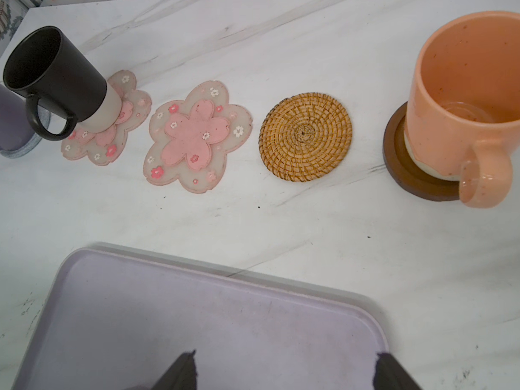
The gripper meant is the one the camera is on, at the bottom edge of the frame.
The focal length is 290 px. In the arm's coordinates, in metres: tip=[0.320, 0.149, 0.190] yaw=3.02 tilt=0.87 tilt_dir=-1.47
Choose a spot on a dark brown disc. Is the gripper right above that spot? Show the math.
Dark brown disc: at (416, 184)
Going straight down, the gripper lands at: (335, 351)
Error right in the picture ~ 0.085 m
Error up in the picture ~ 0.136 m
Picture right, in the arm's axes = (cos(yaw), sin(yaw)) = (cos(3.02), sin(3.02)) = (-0.993, 0.121)
Picture up, in the arm's axes = (-sin(yaw), cos(yaw)) = (-0.121, -0.993)
Move = error right * picture right + error up * picture up = 0.085 * (-0.993, 0.121) + 0.136 * (-0.121, -0.993) = (-0.101, -0.125) m
Target = tip + move = (0.320, 0.149) + (-0.101, -0.125) = (0.219, 0.024) m
Distance to move = sqrt((-0.101)**2 + (-0.125)**2) = 0.161 m
Lined up (within 0.02 m)? 0.161 >= 0.02, so no
